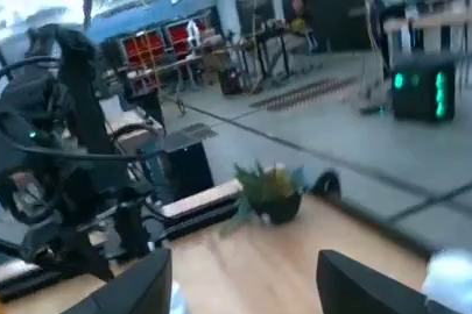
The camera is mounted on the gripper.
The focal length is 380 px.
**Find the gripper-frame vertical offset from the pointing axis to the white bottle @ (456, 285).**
Go 13.6 cm down.

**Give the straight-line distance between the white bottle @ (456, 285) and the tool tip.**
33.5 cm, roughly.

